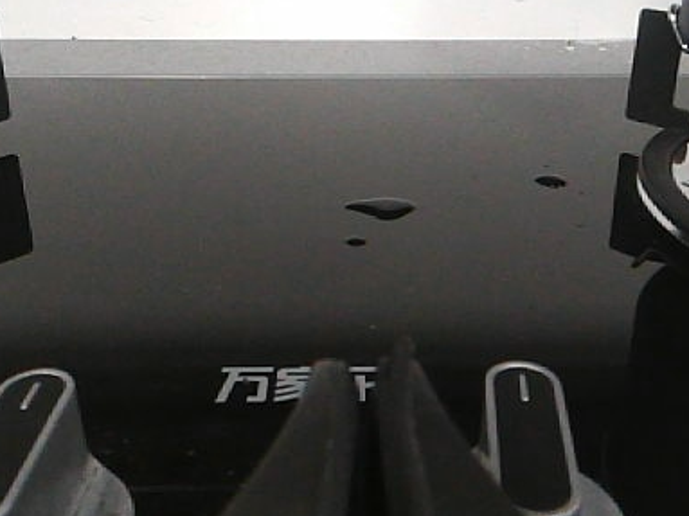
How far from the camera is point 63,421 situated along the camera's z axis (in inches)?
7.14

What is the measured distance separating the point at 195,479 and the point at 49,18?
0.429m

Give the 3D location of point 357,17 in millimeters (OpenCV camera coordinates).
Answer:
(8, -155, 560)

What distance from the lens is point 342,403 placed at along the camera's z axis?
10.0 cm

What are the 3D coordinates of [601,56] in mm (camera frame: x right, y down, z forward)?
(155, -121, 524)

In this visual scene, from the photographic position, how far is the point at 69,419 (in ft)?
0.606

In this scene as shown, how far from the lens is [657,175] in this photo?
343 mm

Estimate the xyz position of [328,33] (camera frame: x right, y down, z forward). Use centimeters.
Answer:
(-1.1, -14.6, 56.5)

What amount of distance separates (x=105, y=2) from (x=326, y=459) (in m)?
0.525

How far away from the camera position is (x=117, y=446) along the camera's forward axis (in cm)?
23.2

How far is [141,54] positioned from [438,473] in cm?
49.2

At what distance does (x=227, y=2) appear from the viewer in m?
0.557

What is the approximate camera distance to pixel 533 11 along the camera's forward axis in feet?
1.817

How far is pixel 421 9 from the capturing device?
55.6 cm

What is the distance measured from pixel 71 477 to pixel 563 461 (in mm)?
96

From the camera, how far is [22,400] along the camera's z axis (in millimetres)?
183

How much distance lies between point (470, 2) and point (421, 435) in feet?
1.635
